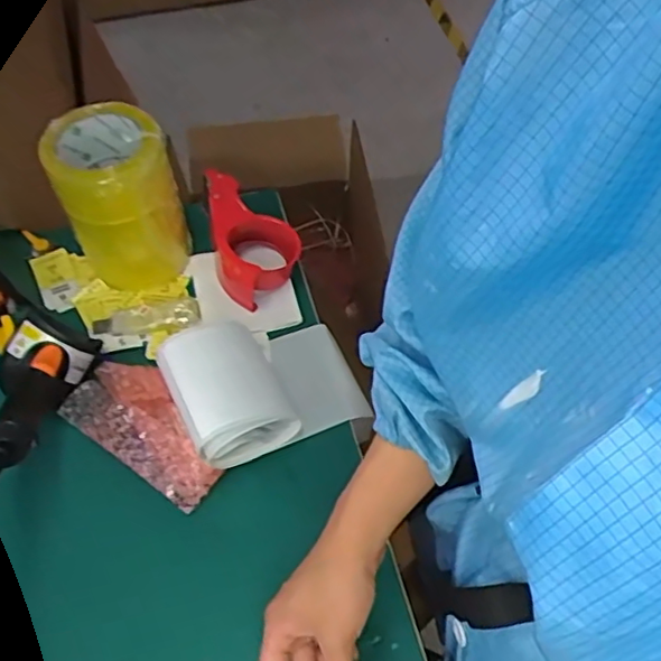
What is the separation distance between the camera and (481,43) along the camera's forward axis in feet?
1.122

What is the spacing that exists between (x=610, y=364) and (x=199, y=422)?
1.231 ft

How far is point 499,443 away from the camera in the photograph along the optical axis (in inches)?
13.38

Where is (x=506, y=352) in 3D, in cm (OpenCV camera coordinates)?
(8.2, 1.0, 31.9)

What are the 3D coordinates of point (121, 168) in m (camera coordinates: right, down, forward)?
(-0.191, -0.148, 0.625)

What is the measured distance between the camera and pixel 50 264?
2.551 ft

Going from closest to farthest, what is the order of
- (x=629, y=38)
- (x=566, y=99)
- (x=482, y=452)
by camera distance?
(x=629, y=38) < (x=566, y=99) < (x=482, y=452)

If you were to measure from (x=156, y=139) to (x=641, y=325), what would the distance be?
0.527 meters

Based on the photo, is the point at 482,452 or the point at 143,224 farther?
the point at 143,224

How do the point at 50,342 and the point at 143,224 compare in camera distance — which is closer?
the point at 50,342

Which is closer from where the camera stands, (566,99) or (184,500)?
(566,99)

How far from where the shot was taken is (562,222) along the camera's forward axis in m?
0.240

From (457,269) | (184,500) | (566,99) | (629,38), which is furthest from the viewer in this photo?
(184,500)

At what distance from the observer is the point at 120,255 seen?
29.00 inches

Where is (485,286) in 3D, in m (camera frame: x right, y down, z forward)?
(0.064, -0.018, 0.283)

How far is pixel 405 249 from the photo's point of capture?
1.394ft

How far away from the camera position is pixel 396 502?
456 mm

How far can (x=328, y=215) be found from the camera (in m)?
1.851

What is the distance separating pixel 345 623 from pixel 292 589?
0.043 meters

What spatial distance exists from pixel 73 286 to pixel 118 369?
0.517 ft

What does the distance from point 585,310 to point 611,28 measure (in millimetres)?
110

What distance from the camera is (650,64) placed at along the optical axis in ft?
0.627
